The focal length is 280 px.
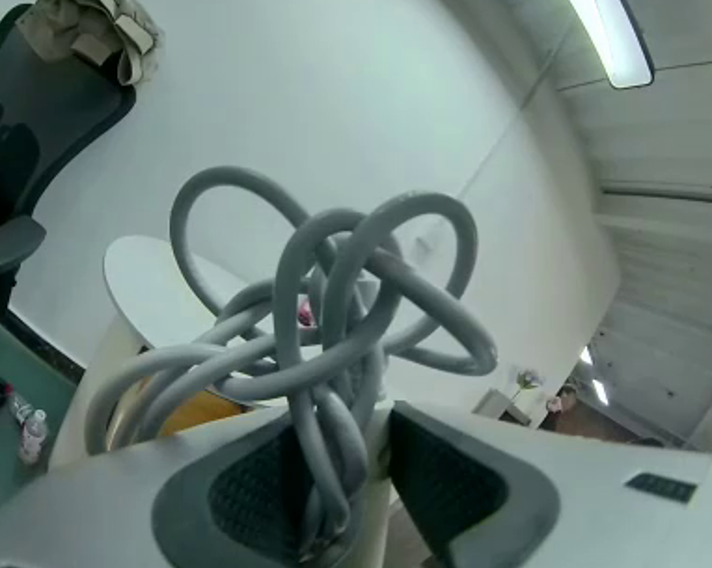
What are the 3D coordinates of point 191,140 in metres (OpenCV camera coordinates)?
(-0.515, -0.446, 0.735)

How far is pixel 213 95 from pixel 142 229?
485mm

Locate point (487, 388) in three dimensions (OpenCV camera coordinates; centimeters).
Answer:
(76.1, 61.0, 151.2)

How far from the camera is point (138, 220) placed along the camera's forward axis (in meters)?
0.735

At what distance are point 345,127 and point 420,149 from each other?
0.312 meters

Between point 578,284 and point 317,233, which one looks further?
point 578,284

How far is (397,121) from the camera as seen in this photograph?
3.134 ft

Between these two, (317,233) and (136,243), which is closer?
(317,233)

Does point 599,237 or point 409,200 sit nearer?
point 409,200

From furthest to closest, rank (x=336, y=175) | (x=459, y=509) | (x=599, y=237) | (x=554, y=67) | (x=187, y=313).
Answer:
(x=599, y=237), (x=554, y=67), (x=336, y=175), (x=187, y=313), (x=459, y=509)

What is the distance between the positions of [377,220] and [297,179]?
0.899 meters

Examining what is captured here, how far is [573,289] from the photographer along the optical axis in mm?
1636

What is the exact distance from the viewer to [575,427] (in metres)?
3.742

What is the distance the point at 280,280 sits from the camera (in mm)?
80

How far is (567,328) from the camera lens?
5.657ft

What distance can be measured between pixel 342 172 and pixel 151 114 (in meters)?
0.659

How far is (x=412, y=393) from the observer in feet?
4.227

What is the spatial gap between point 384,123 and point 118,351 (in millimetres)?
1046

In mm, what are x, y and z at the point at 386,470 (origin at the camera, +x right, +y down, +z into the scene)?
(13, 76, 103)

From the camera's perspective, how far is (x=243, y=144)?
797 millimetres

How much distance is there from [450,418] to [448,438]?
0.58 inches

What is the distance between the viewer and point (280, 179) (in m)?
0.868

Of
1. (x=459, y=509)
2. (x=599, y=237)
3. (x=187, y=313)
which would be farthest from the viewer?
(x=599, y=237)
